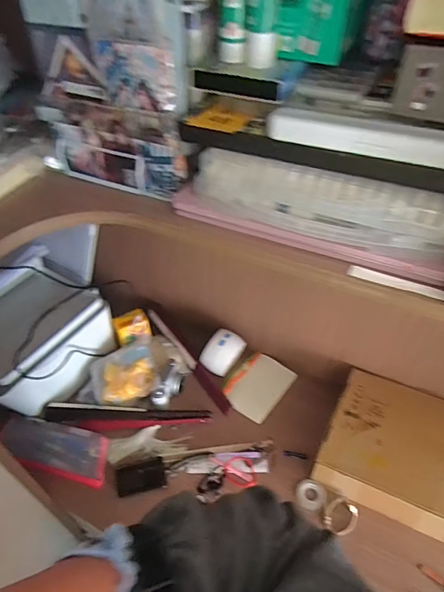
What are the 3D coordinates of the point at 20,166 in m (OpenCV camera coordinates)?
(-0.261, -0.160, 0.556)

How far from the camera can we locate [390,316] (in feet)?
2.421

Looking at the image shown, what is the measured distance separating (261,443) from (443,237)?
524mm

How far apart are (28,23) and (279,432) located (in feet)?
2.364

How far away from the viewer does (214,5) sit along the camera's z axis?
452 millimetres

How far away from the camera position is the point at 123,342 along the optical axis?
0.885 meters

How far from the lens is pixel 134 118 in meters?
0.498

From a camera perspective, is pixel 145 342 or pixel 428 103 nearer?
pixel 428 103

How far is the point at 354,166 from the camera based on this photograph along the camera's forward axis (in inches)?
16.39

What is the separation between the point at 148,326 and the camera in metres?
0.901

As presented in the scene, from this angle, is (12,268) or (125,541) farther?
(12,268)

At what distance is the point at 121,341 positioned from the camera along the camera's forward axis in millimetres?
884

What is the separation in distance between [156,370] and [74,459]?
0.237 meters

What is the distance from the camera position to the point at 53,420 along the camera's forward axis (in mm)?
783

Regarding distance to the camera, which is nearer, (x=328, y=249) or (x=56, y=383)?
(x=328, y=249)

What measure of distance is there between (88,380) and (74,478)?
8.49 inches

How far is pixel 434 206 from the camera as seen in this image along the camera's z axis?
15.30 inches

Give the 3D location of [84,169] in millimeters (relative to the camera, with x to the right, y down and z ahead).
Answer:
(-183, -161, 573)

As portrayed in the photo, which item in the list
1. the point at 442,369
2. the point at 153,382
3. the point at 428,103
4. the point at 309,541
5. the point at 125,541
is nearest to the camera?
the point at 125,541

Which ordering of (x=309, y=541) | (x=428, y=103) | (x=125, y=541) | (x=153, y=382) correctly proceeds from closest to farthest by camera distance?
(x=125, y=541) → (x=309, y=541) → (x=428, y=103) → (x=153, y=382)

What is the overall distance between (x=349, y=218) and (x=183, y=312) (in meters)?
0.586

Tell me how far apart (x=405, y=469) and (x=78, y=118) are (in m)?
0.718

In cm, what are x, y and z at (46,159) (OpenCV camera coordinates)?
(-23.6, -17.6, 58.1)
